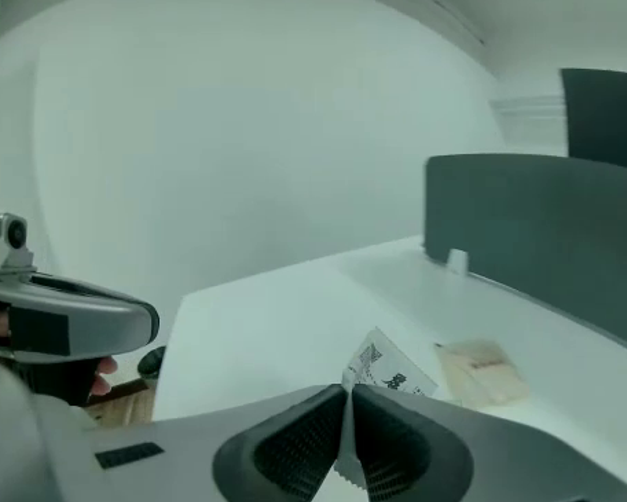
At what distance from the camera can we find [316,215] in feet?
4.287

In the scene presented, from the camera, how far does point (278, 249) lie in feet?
4.136

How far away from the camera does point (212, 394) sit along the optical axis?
0.208m

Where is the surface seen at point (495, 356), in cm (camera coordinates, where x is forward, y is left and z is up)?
(16.8, -21.5, -12.2)

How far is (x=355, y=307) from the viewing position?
0.339 metres

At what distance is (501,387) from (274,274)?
1.682 feet

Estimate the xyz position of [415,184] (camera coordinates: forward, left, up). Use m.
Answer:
(1.547, -0.811, 0.561)

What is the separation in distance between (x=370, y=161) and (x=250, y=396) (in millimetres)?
1486

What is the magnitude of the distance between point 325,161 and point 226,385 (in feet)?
4.195

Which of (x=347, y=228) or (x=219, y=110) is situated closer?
(x=219, y=110)

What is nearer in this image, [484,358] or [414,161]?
[484,358]

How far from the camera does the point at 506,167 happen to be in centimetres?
25.4

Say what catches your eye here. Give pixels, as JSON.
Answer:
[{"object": "small printed wrapper scrap", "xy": [389, 373]}, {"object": "dark partition", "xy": [600, 251]}]

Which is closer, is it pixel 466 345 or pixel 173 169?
pixel 466 345

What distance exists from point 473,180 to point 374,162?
1.177 m

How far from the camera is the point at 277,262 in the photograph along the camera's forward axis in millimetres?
1270

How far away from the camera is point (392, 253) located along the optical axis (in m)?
0.573

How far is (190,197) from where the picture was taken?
3.417 ft
